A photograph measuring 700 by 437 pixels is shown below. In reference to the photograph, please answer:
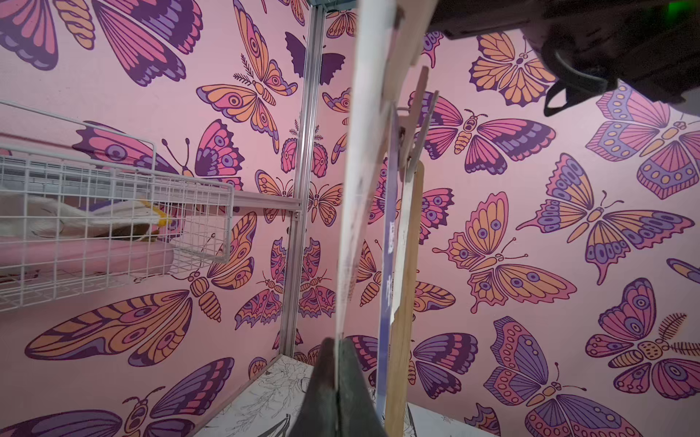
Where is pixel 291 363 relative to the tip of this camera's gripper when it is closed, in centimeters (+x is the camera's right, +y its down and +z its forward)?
(-12.5, 32.5, 56.1)

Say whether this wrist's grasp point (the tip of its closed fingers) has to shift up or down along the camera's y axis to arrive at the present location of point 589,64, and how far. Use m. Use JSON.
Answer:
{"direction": "up", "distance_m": 0.131}

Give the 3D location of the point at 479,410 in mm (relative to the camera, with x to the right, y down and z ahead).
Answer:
(325, 425, 565)

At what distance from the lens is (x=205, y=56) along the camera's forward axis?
0.43 meters

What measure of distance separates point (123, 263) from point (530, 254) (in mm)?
677

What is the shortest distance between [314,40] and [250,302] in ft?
2.31

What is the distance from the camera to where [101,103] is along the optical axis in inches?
12.00

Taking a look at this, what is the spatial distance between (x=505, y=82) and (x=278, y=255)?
0.68 meters

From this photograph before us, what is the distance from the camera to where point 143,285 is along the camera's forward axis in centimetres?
36.8

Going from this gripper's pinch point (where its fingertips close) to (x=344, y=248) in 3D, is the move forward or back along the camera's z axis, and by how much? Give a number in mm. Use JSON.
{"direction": "back", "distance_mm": 29}

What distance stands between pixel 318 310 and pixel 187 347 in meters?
0.35

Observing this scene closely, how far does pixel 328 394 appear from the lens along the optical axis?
6.7 cm

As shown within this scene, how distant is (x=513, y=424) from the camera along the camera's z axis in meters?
0.54

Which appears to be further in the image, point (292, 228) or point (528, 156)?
point (292, 228)

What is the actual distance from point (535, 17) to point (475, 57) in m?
0.58

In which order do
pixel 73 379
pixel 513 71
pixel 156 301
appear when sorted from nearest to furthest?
pixel 73 379 < pixel 156 301 < pixel 513 71

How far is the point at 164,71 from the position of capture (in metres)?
0.37

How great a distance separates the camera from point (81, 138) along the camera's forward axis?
0.943 ft

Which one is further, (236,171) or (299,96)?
(299,96)

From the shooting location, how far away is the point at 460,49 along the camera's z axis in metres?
0.59

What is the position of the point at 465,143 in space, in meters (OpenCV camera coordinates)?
(0.300, -0.157, 0.581)

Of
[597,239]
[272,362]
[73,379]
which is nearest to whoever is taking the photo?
[73,379]

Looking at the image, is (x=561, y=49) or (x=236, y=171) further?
(x=236, y=171)

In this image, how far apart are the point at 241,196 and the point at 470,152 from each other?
521mm

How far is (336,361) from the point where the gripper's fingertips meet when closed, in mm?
17

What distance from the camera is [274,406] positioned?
51.0cm

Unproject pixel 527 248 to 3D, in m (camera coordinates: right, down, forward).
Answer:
(0.411, 0.071, 0.534)
